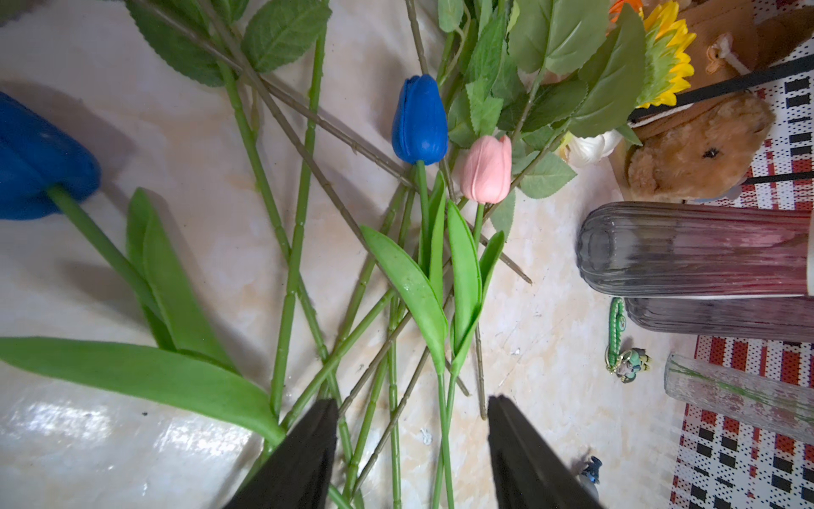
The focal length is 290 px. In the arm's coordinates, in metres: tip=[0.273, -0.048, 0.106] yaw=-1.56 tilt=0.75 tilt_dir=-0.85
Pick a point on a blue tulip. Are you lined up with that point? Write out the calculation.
Blue tulip: pixel (420, 119)
Where the gripper would land if lowered vertically: (324, 342)
Error right in the image ~ 0.040 m
Error up in the image ~ 0.118 m
Image right, in the arm's axes = (cos(yaw), sin(yaw)) = (cos(-1.56), sin(-1.56)) = (0.011, -1.000)
Image up, in the arm's axes = (-sin(yaw), cos(yaw)) = (1.000, 0.011)
Move = error right * image right + error up * image up = 0.040 * (0.011, -1.000) + 0.118 * (1.000, 0.011) = (0.118, -0.039) m
Goal = tip + move = (0.273, -0.048) + (0.118, -0.039) = (0.391, -0.087) m
Length of the move = sqrt(0.118**2 + (-0.039)**2) = 0.124 m
Lined up (within 0.02 m)? 0.124 >= 0.02, so no
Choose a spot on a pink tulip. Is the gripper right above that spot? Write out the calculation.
Pink tulip: pixel (488, 170)
Where the gripper would land if lowered vertically: (324, 342)
Error right in the image ~ 0.094 m
Error up in the image ~ 0.099 m
Image right, in the arm's axes = (cos(yaw), sin(yaw)) = (cos(-1.56), sin(-1.56)) = (0.011, -1.000)
Image up, in the arm's axes = (-sin(yaw), cos(yaw)) = (1.000, 0.011)
Move = error right * image right + error up * image up = 0.094 * (0.011, -1.000) + 0.099 * (1.000, 0.011) = (0.100, -0.093) m
Goal = tip + move = (0.273, -0.048) + (0.100, -0.093) = (0.373, -0.141) m
Length of the move = sqrt(0.100**2 + (-0.093)**2) = 0.137 m
Lined up (within 0.02 m)? 0.137 >= 0.02, so no
